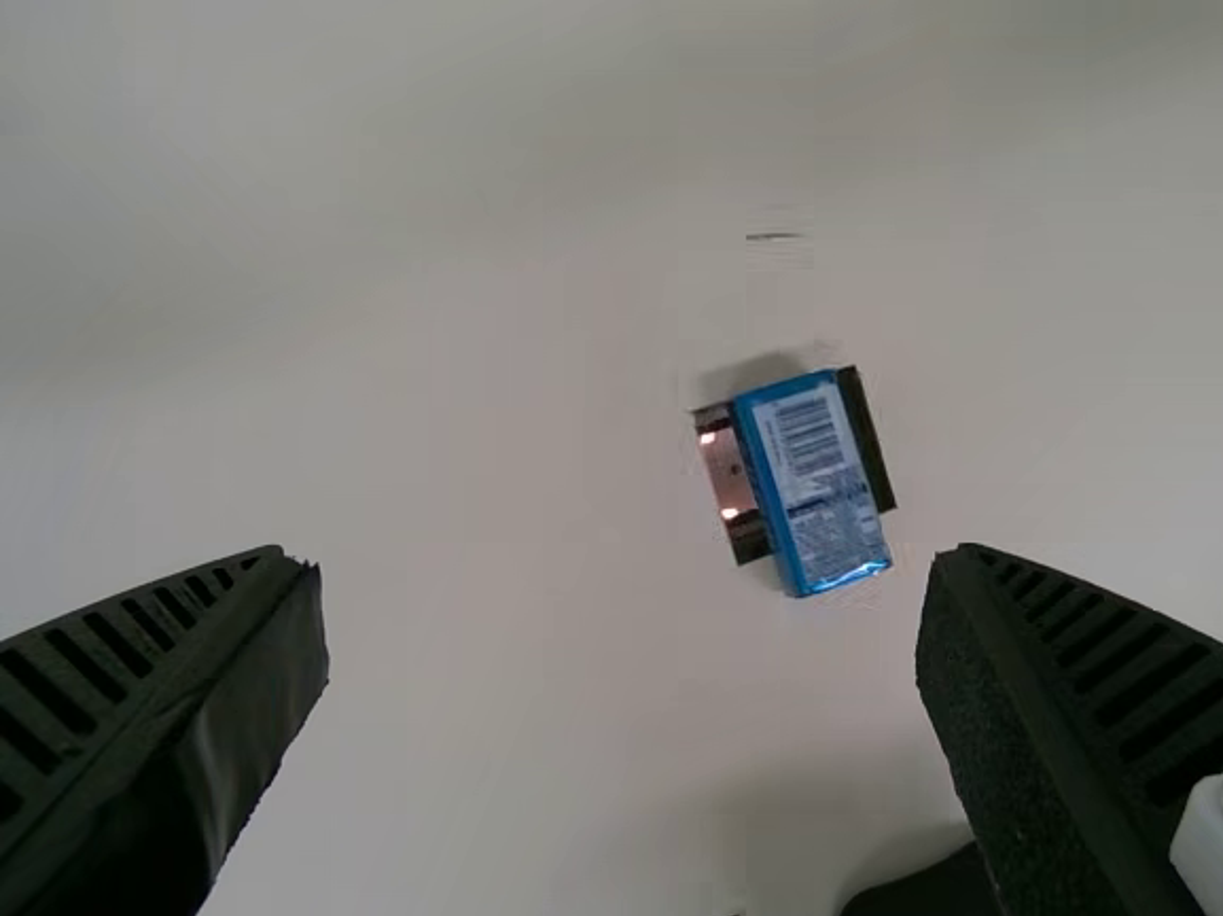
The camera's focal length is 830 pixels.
Input: If the photo were flipped vertically, which side would the barcode be on, right or left?
Output: right
Input: After a vertical flip (top swapped with bottom), which half of the image would the barcode be in, right or left?
Output: right
